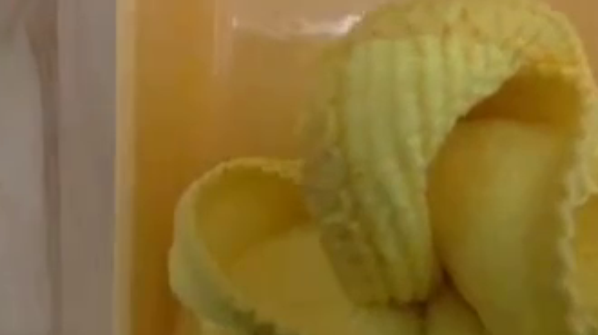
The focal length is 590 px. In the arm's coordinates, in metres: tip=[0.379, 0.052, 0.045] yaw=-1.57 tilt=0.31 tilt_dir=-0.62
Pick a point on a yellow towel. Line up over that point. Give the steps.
Yellow towel: pixel (504, 227)
Going straight down, the gripper lands at: (398, 225)
Error right in the picture ≈ -0.005 m (as if seen from straight overhead; perspective puts the point's pixel right of the landing spot)
Error up in the picture ≈ 0.017 m
Picture right, in the arm's axes = (cos(yaw), sin(yaw)) = (cos(-1.57), sin(-1.57)) = (0.001, -1.000)
Picture up, in the arm's axes = (-sin(yaw), cos(yaw)) = (1.000, 0.001)
Move = error right × picture right + error up × picture up = -0.005 × (0.001, -1.000) + 0.017 × (1.000, 0.001) = (0.017, 0.005) m
Target = tip + move = (0.379, 0.052) + (0.017, 0.005) = (0.396, 0.057) m
Length of the move = √(0.017² + 0.005²) = 0.018 m
Lined up to begin with (within 0.02 m)? 0.018 < 0.02, so yes
